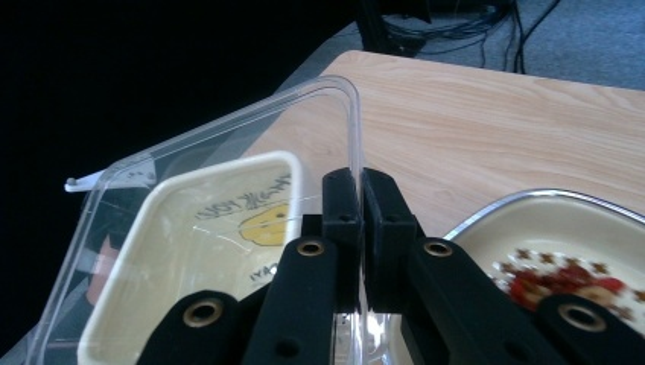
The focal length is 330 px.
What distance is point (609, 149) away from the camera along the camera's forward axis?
0.304 meters

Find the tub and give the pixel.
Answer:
(206, 251)

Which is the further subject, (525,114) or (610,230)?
(525,114)

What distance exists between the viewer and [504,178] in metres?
0.327

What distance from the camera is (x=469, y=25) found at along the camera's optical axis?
1378 mm

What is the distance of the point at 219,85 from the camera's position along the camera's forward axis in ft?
3.865

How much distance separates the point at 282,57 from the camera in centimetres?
132.5

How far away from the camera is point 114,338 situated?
236 millimetres

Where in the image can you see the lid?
(230, 145)

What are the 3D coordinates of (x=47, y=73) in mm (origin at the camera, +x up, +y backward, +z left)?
(276, -835, 698)

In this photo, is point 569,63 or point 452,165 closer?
point 452,165

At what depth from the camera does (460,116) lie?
394 mm

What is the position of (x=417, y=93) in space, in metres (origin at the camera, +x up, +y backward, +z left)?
(0.120, -0.446, -0.129)

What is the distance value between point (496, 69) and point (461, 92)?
986mm

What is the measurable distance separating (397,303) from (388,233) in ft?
0.064

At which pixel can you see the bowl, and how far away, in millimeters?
(565, 251), 177 millimeters

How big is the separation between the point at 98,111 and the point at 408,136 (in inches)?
36.65

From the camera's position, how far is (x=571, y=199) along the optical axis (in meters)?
0.170

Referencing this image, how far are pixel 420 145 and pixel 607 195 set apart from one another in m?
0.178

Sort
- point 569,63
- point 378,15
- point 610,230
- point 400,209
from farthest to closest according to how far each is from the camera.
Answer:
1. point 378,15
2. point 569,63
3. point 610,230
4. point 400,209
